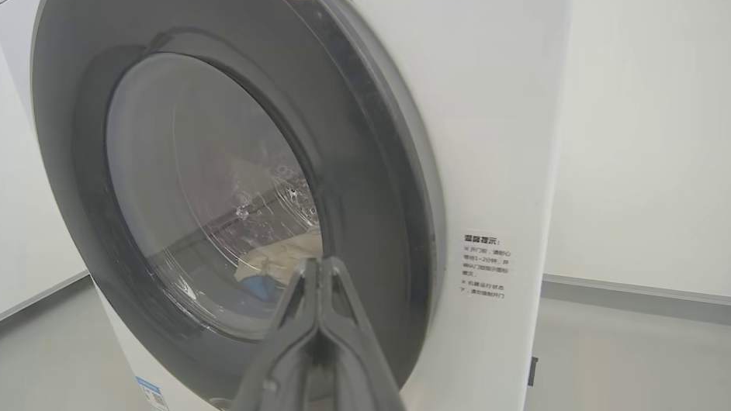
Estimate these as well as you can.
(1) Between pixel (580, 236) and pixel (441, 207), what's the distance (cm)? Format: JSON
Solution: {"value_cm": 69.6}
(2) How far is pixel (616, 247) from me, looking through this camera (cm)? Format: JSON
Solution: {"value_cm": 78.4}
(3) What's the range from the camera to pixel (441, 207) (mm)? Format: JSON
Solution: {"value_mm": 216}
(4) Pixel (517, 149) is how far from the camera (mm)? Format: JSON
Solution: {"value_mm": 190}
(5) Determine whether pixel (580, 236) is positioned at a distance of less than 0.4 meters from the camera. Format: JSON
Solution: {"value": false}
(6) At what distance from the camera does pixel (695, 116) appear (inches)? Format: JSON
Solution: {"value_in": 26.5}
